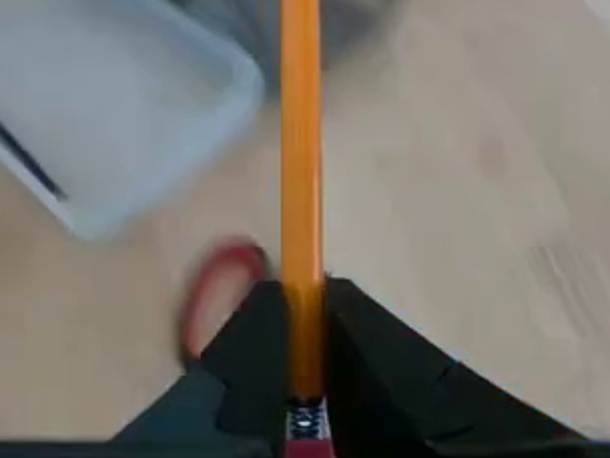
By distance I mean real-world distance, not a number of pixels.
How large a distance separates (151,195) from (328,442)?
248 mm

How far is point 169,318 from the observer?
0.295m

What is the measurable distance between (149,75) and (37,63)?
2.75 inches

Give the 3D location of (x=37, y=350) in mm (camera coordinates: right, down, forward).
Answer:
(-119, 54, 279)

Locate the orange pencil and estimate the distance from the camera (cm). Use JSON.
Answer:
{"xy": [297, 69], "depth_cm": 11.0}

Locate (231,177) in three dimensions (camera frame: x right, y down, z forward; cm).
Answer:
(-4.0, -2.8, 34.5)

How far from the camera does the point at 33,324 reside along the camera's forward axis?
286 mm

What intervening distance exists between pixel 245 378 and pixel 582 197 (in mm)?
330

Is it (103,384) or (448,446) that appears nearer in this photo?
(448,446)

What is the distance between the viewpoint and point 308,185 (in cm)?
10.8

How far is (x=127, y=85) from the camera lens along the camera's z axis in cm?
37.1

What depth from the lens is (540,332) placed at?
313mm

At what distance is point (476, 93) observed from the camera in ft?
1.311

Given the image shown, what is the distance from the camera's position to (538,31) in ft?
1.445

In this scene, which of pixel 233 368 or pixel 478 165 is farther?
pixel 478 165

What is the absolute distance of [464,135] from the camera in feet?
1.244

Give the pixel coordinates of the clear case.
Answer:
(63, 69)

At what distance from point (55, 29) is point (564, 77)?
32.2 centimetres

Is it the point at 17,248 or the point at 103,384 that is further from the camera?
the point at 17,248
